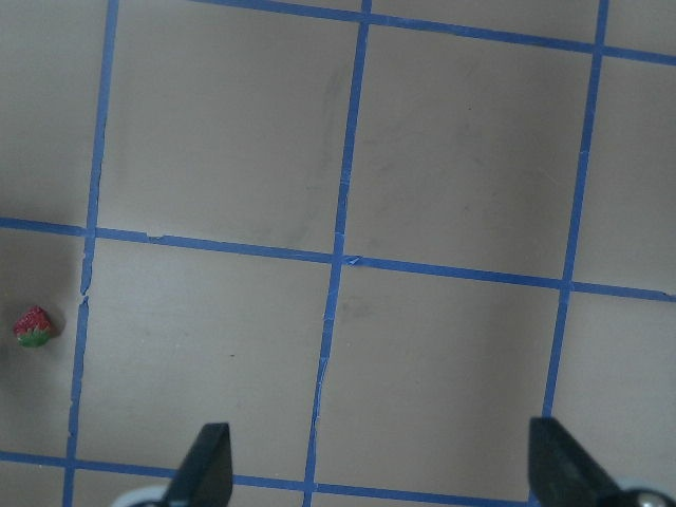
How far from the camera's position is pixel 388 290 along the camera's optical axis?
0.50m

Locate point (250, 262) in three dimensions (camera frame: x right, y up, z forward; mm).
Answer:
(-89, -7, 490)

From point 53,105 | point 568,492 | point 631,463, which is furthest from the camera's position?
point 631,463

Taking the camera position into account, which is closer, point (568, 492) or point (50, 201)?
point (568, 492)

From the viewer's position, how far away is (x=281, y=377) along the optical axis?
19.64 inches

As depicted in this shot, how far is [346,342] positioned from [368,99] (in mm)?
244

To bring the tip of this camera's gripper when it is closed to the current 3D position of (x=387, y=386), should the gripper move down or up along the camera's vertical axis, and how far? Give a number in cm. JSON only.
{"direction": "down", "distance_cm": 7.7}

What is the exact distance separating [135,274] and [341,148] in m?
0.24

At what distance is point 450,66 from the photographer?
19.10 inches

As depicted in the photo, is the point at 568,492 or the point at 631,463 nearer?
the point at 568,492

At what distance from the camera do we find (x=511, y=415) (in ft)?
1.68

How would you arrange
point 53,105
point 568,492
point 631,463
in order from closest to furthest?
point 568,492, point 53,105, point 631,463

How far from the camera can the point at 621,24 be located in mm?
489

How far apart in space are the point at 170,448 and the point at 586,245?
1.553 ft

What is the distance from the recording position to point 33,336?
46.8cm

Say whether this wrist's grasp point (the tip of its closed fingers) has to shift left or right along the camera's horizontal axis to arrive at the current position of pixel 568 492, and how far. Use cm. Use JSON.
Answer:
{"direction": "right", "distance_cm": 4.4}

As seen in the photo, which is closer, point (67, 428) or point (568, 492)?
point (568, 492)

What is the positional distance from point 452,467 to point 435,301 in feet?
0.58

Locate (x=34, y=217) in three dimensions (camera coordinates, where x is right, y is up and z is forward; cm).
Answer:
(-29.9, 3.8, 47.9)

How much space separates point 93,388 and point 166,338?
0.293 ft

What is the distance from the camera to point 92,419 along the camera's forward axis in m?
0.49

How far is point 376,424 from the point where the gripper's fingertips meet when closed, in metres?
0.36

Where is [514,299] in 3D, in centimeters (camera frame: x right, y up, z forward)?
(18.0, -4.5, 50.3)

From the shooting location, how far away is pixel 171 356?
493 millimetres

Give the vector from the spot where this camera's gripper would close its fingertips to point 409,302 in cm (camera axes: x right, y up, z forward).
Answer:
(5.9, 1.0, 33.9)

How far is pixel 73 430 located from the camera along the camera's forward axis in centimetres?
49.3

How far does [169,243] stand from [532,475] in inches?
16.43
